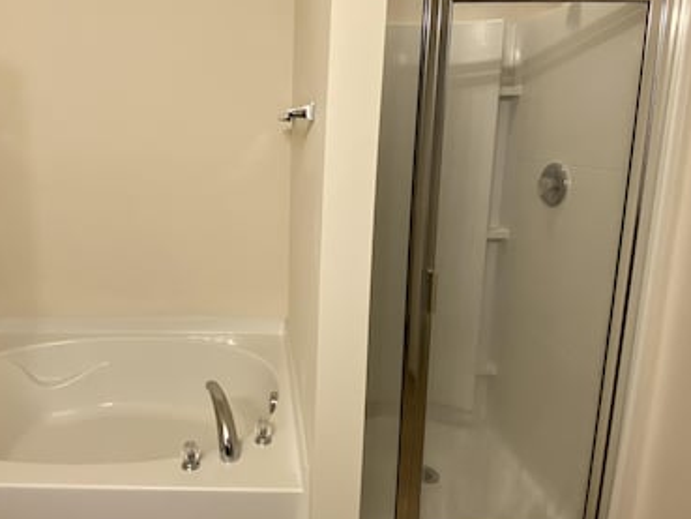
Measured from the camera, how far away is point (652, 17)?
1335 mm

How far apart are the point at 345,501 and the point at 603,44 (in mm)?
1486

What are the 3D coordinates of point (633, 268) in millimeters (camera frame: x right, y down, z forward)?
(764, 10, 1494)

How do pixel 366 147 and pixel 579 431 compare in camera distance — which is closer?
pixel 366 147

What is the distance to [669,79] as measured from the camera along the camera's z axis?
1.34 m

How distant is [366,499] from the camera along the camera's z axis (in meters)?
1.63

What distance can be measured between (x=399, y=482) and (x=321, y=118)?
3.76 feet

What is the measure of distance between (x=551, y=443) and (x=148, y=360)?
1570 millimetres

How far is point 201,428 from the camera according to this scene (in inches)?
76.8

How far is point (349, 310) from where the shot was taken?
3.45ft

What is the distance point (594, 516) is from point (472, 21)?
1.61m

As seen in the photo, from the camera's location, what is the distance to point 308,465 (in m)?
1.25

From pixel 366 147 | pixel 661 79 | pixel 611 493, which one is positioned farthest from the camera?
pixel 611 493

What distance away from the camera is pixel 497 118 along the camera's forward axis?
5.83ft

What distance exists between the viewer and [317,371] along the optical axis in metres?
1.08

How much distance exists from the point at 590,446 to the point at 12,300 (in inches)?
89.1

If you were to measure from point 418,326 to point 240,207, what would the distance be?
3.03 ft

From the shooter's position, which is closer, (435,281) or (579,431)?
(435,281)

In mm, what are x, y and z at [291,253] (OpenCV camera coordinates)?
(-247, -30, 1920)

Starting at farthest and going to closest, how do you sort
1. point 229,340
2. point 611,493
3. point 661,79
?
point 229,340
point 611,493
point 661,79

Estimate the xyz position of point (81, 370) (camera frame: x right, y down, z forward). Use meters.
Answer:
(-1.19, 0.50, 1.91)

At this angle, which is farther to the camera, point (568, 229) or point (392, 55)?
point (568, 229)

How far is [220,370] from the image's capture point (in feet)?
6.57
